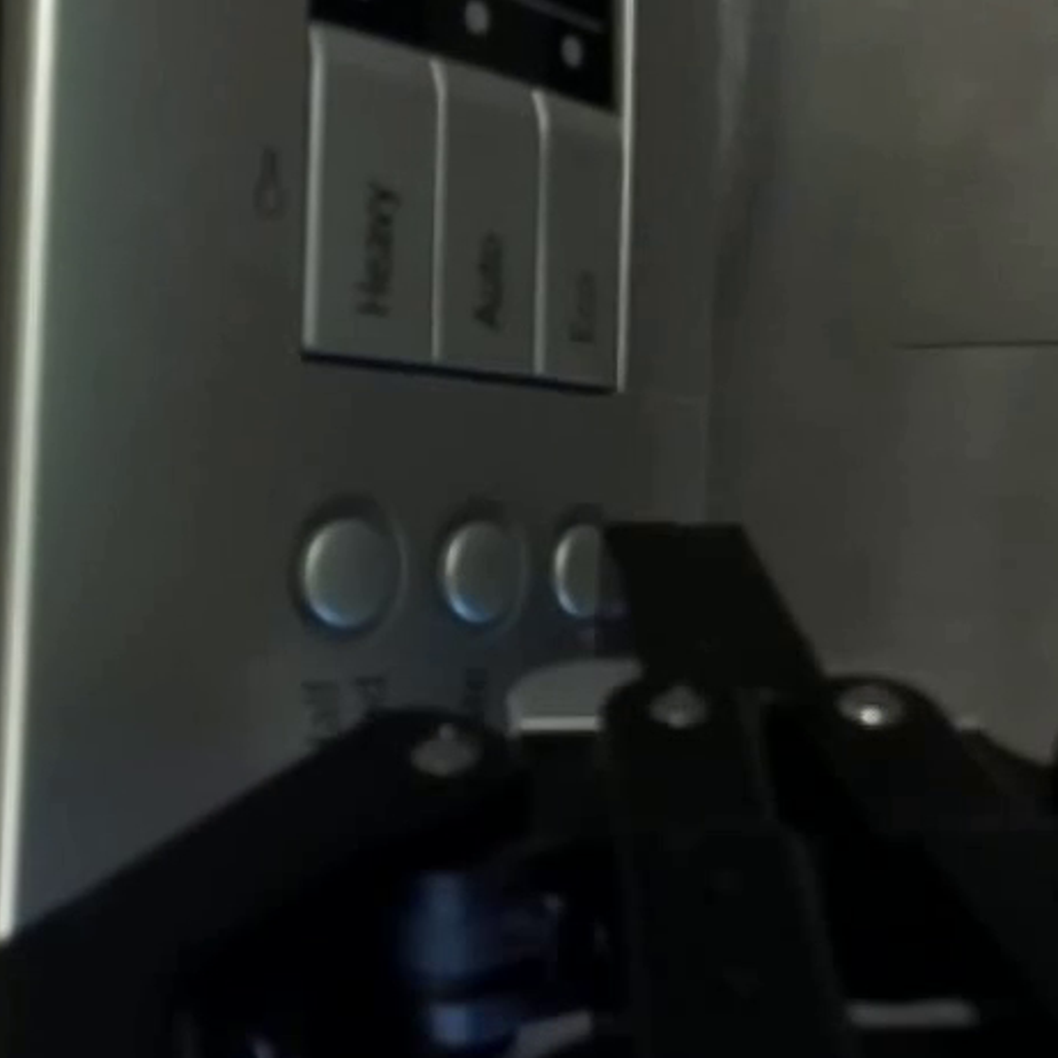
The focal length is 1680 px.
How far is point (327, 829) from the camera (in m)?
0.111
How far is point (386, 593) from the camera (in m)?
0.151
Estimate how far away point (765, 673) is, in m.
0.136
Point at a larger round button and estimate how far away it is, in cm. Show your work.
Pixel: (347, 568)
Edges: (348, 515), (348, 632)
Span in pixels = 632 - 515 = 117 px
True span: about 1.0 cm
Depth = focal length * true span / span in pixels = 1680 * 1.0 / 117 = 14.4 cm
